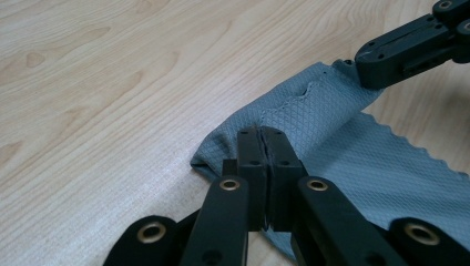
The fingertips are thirty-four millimetres off the table.
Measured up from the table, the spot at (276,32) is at zero millimetres.
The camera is one hundred thirty-three millimetres above the table.
